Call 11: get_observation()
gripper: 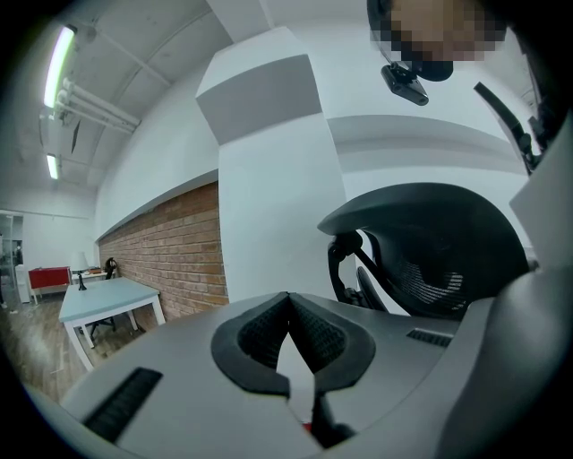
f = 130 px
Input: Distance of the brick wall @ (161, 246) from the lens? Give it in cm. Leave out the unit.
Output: 80.3
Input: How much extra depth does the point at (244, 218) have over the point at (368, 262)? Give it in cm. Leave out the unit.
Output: 24.3
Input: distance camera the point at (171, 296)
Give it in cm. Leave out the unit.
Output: 77.1
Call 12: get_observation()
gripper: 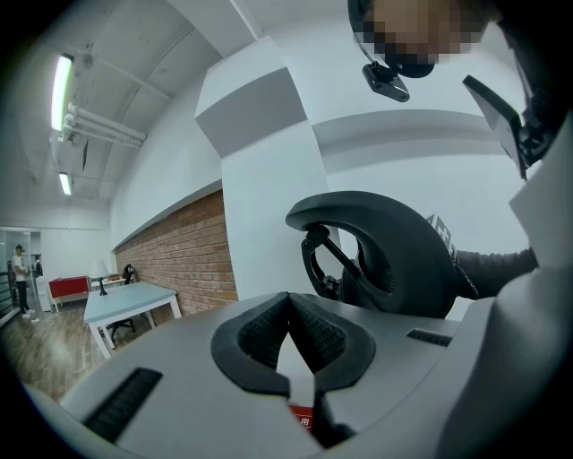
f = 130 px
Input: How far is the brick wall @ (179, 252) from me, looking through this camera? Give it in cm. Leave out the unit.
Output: 92.7
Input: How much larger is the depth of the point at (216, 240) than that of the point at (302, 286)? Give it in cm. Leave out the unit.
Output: 38.3
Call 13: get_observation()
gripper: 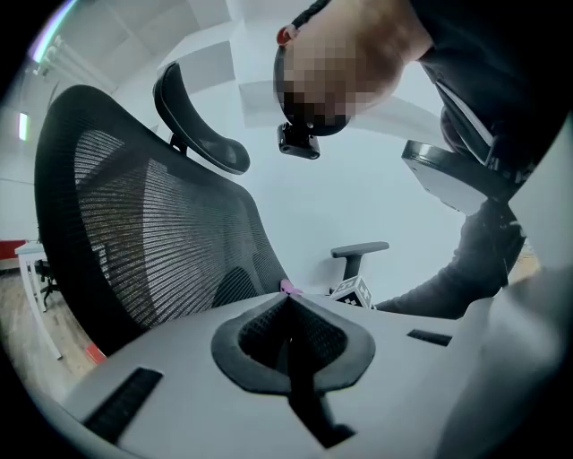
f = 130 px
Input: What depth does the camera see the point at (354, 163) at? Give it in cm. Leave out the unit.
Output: 56.0
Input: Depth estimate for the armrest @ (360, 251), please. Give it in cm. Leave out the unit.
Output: 46.1
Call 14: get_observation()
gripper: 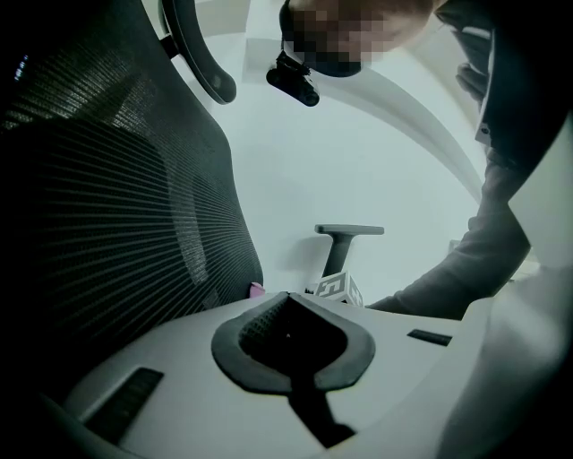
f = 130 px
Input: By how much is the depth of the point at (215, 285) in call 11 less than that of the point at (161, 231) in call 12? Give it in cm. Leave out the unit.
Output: 38.1
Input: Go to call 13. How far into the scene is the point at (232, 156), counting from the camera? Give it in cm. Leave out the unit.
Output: 35.1
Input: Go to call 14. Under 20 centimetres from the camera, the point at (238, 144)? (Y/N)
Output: N
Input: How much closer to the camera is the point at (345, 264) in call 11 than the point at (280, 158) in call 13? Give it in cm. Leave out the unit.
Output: 26.7
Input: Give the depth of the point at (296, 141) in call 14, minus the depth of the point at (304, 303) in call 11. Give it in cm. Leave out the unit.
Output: 36.6
